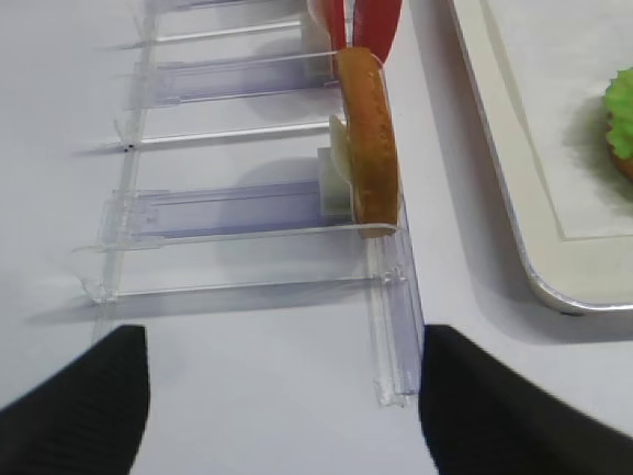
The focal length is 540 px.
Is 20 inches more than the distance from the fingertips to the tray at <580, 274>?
yes
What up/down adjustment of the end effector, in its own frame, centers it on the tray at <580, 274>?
down: 2.3 inches
